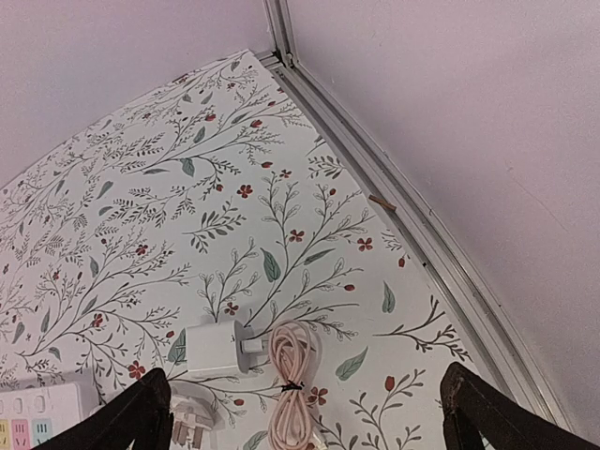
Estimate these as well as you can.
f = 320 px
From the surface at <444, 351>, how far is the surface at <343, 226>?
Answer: 14.0 cm
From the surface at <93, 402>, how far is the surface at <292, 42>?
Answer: 57.8 cm
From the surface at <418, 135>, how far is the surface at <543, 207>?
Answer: 15.0 cm
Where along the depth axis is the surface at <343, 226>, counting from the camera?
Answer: 28.8 cm
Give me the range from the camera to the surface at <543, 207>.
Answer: 17.4 cm
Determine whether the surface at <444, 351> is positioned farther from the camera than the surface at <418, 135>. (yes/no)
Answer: no
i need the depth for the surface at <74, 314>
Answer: 27.9 cm
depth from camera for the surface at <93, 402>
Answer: 21.7 cm
